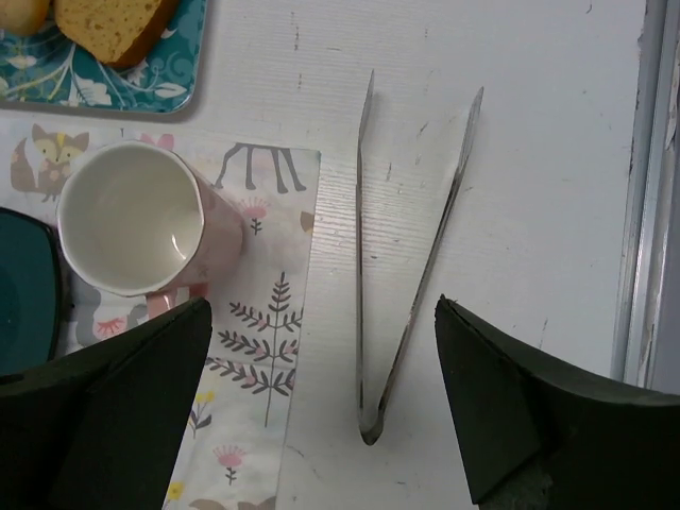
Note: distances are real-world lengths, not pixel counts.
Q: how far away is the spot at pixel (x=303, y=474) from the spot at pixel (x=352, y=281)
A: 154 millimeters.
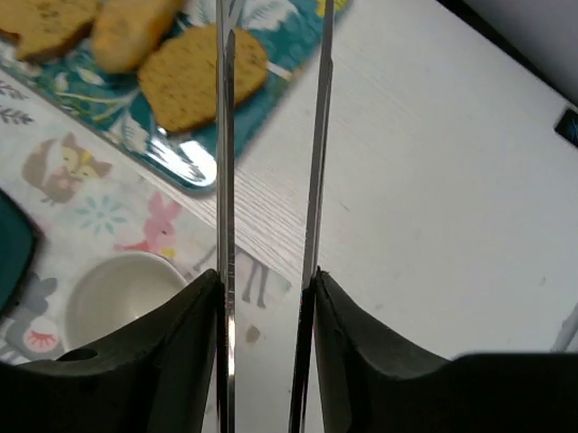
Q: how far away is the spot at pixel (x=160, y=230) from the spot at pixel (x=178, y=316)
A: 285 millimeters.
